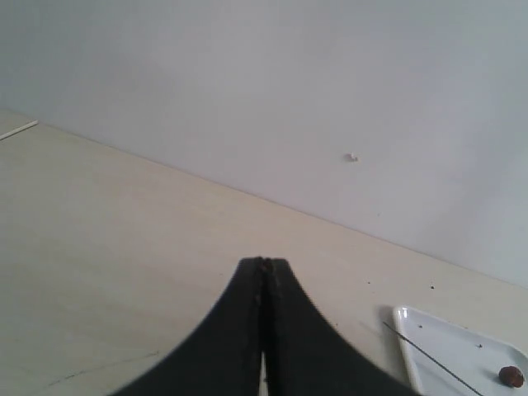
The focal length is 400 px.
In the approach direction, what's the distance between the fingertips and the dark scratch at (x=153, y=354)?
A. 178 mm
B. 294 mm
A
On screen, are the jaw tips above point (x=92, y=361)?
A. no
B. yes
B
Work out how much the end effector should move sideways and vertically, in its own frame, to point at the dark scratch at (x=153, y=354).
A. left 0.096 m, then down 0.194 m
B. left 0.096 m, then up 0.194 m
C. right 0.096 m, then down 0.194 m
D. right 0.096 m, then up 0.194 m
A
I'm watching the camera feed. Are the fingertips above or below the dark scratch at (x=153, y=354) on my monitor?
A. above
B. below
A
